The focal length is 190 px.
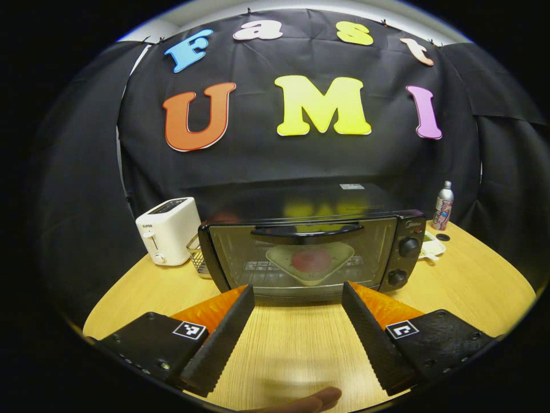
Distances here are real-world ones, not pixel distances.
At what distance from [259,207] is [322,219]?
108mm

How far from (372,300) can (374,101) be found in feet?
2.315

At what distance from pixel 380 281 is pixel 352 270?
0.202 ft

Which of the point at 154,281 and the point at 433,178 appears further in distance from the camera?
the point at 433,178

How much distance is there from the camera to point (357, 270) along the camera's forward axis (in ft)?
0.772

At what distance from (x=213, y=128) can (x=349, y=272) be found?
2.008ft

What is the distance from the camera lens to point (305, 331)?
221mm

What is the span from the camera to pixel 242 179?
0.599 m

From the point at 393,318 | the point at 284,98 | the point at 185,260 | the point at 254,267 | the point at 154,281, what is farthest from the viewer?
the point at 284,98

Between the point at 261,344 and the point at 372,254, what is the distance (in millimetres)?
230

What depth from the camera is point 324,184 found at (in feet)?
1.931

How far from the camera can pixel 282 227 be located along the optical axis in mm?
212

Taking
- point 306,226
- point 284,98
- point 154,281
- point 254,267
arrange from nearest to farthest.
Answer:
1. point 306,226
2. point 254,267
3. point 154,281
4. point 284,98

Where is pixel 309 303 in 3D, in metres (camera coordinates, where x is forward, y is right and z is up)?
(0.282, 0.056, -0.198)

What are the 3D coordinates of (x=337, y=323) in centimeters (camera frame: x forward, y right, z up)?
(22.6, 9.3, -21.4)

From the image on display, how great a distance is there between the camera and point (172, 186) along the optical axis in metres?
0.616

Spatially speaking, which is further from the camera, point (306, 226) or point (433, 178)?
point (433, 178)

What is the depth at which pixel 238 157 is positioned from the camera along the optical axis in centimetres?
57.6

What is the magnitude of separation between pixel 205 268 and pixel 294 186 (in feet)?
1.278

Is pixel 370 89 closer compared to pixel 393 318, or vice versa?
pixel 393 318

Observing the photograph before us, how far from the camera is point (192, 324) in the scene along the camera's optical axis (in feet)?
0.238

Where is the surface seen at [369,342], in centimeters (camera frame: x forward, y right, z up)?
(6.5, 5.0, -8.8)

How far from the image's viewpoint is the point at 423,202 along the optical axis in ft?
1.930
